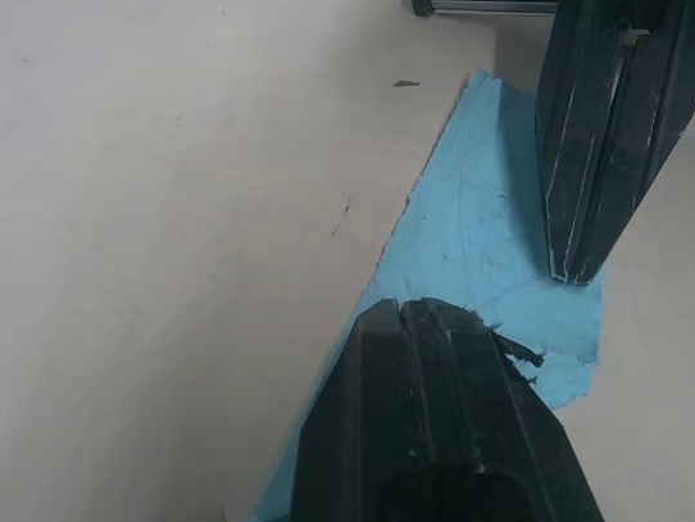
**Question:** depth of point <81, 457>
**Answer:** 0.092 meters

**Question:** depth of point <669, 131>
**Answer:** 0.092 meters

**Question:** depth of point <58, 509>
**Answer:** 0.087 meters

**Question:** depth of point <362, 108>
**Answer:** 0.130 meters

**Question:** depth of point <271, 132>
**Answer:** 0.127 meters

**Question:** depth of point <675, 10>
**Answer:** 0.094 meters

